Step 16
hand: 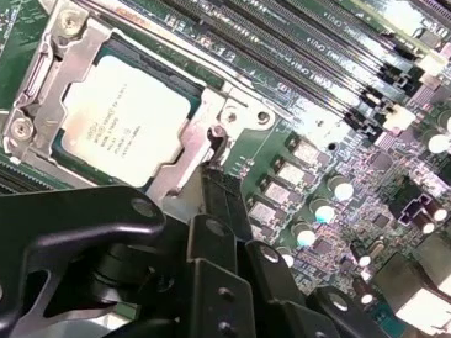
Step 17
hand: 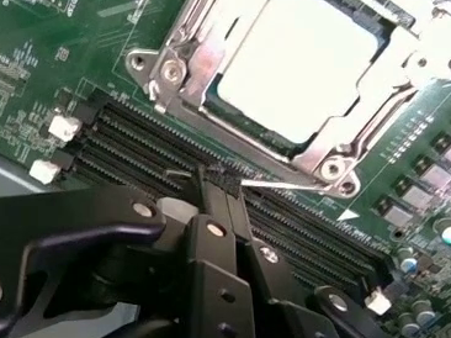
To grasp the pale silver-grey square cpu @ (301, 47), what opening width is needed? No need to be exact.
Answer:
around 0.04 meters
